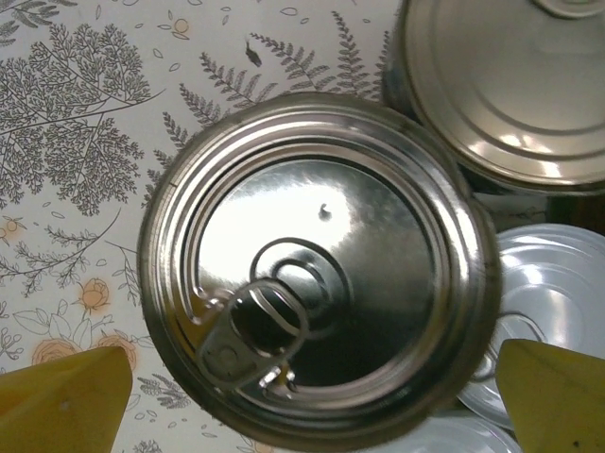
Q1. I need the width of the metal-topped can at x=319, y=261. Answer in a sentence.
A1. The width of the metal-topped can at x=319, y=261 is 3.3 inches.

